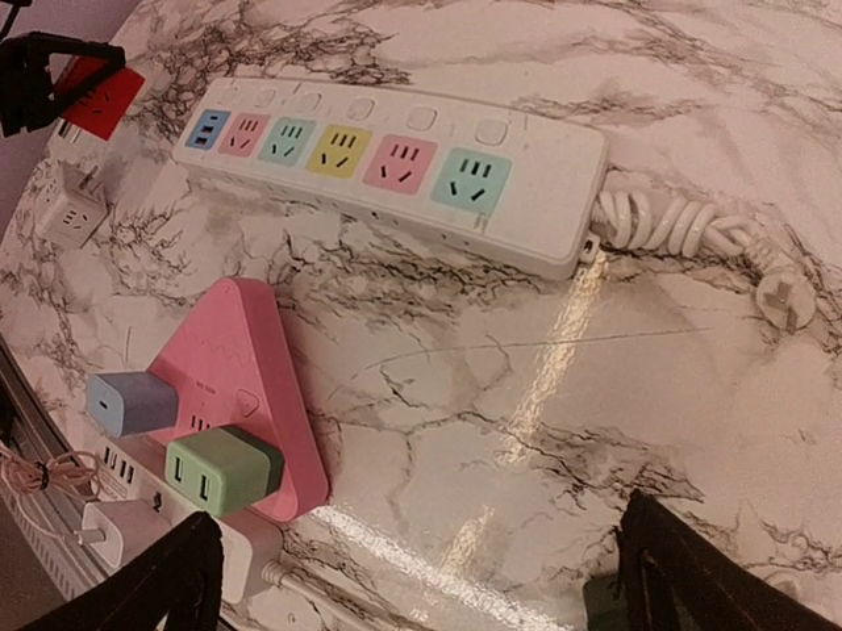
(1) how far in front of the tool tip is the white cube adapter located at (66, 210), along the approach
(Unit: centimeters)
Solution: Projected onto the approach axis, the distance from the fingertips to the white cube adapter located at (66, 210) comes to 27.4 centimeters.
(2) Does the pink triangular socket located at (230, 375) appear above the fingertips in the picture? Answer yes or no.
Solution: Yes.
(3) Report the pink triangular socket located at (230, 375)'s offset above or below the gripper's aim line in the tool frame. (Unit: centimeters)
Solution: In the gripper's frame, the vertical correction needed to align with the pink triangular socket located at (230, 375) is 4.2 centimeters down.
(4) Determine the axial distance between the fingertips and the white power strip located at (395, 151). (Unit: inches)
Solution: Only counting the approach direction, the white power strip located at (395, 151) is forward of the fingertip plane by 7.6 inches.
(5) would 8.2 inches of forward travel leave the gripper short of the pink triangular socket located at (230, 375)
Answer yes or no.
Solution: No
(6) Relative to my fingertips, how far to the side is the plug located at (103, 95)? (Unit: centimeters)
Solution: Laterally, the plug located at (103, 95) lies away from the gripper tips by 24.3 centimeters left.
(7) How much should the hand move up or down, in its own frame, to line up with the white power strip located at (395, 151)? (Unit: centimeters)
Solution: The TCP, moving up or down in the end effector's frame to center on the white power strip located at (395, 151), needs to go 6.2 centimeters up.
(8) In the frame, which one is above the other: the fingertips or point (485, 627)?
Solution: The fingertips appear above point (485, 627) in the frame.
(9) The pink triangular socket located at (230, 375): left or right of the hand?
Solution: From the hand's current position, the pink triangular socket located at (230, 375) is to the left.
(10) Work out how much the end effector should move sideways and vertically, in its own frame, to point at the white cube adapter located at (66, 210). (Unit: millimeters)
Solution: In the gripper's frame, pointing the fingers straight at the white cube adapter located at (66, 210) calls for a shift of 314 millimeters left and 28 millimeters up.
